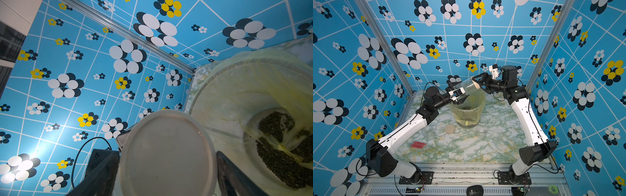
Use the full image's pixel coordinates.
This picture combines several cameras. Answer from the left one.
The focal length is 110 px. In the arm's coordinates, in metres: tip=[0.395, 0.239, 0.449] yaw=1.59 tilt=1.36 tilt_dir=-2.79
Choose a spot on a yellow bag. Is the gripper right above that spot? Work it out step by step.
Yellow bag: at (254, 81)
Going straight down, the gripper lands at: (163, 158)
Gap right in the image: about 0.062 m
Gap up in the image: about 0.166 m
Image right, in the arm's axes = (cos(yaw), sin(yaw)) = (cos(1.59), sin(1.59)) = (-0.019, 1.000)
Image up, in the arm's axes = (-sin(yaw), cos(yaw)) = (-1.000, -0.019)
Move = gap right * image right + gap up * image up = 0.062 * (-0.019, 1.000) + 0.166 * (-1.000, -0.019) = (-0.167, 0.059) m
Target = tip + move = (0.395, 0.239) + (-0.167, 0.059) = (0.228, 0.298) m
Length of the move = sqrt((-0.167)^2 + 0.059^2) = 0.177 m
Lined up (within 0.02 m)? 0.177 >= 0.02, so no
